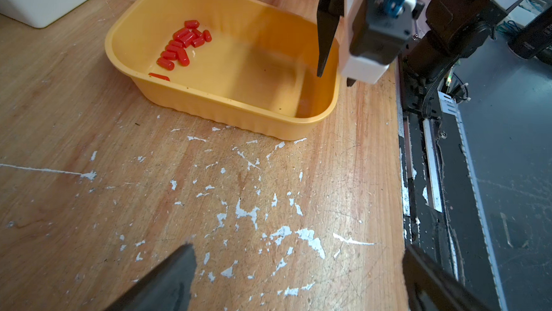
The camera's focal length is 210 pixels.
Prompt: Say the move that gets the fingers lined up with the box at pixel (225, 106).
Response: Shift it 7.3 cm left and 1.3 cm up.

